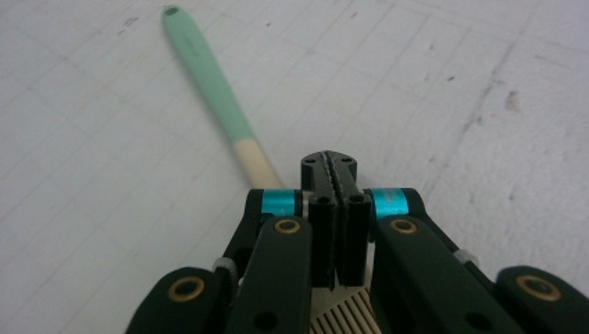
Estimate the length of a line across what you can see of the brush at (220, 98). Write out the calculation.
Actual size ≈ 1.3 cm
Endpoints: (208, 106), (232, 92)
Apparent size = √((232 − 208)² + (106 − 92)²) = 28 px
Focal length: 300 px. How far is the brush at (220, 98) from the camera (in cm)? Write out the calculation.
Distance from the camera = focal length × actual size / apparent size = 300 × 1.3 / 28 = 13.9 cm
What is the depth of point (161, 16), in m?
0.175
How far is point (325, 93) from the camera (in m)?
0.135
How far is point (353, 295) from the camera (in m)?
0.080
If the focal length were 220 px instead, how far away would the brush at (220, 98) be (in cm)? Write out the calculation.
Distance from the camera = focal length × actual size / apparent size = 220 × 1.3 / 28 = 10.2 cm
